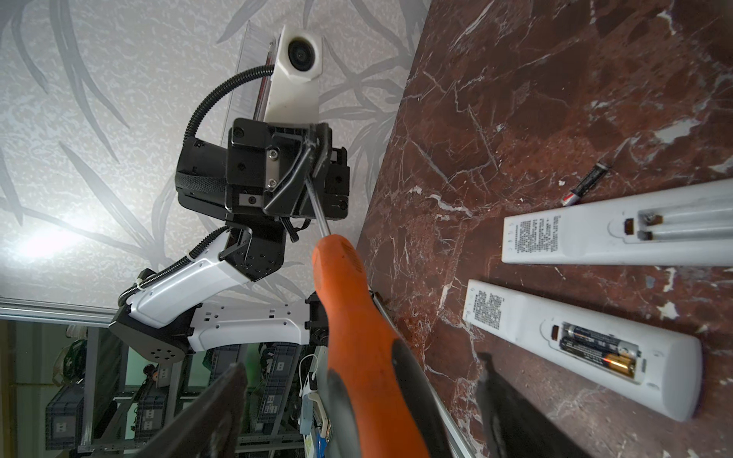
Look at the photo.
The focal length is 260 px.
Q1. What forward advance puts the fingertips level with the battery at (604,342) (centimeters)? Return JSON.
A1. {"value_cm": 7.2}

Q2. distance left right from fingers to the battery at (604,342) (centimeters)? Return JSON. Count right as positive.
A2. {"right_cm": 18.5}

Q3. What's the straight-line gap from fingertip to the screwdriver (centimeters)? Return JSON.
A3. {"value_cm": 3.7}

